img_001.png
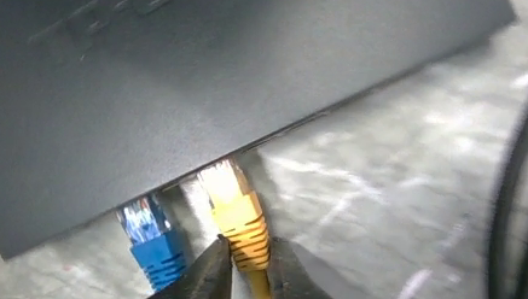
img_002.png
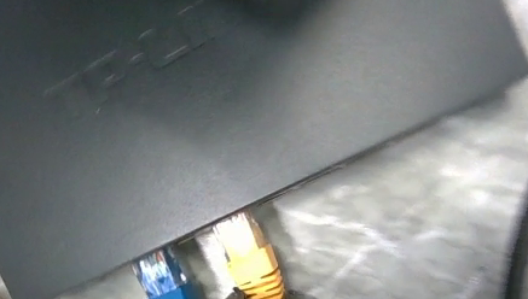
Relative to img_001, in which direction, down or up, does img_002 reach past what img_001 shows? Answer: up
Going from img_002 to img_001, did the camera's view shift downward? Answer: yes
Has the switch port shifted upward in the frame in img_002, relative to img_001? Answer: no
